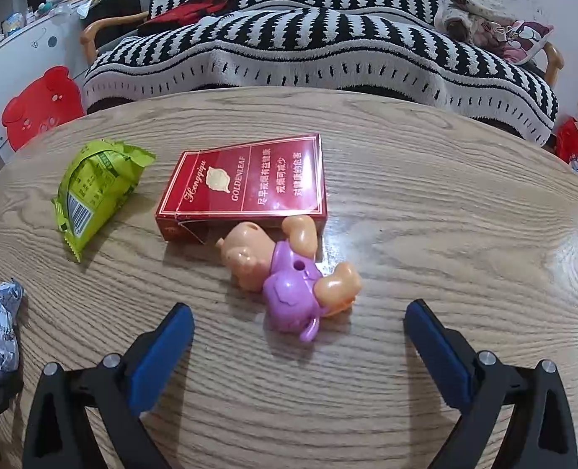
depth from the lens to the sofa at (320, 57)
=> From the viewpoint of this photo, the sofa at (320, 57) is 50.6 centimetres away.
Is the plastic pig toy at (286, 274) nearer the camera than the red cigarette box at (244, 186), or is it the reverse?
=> Measured from the camera, the closer of the plastic pig toy at (286, 274) and the red cigarette box at (244, 186) is the plastic pig toy.
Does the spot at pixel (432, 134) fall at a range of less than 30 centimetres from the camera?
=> Yes
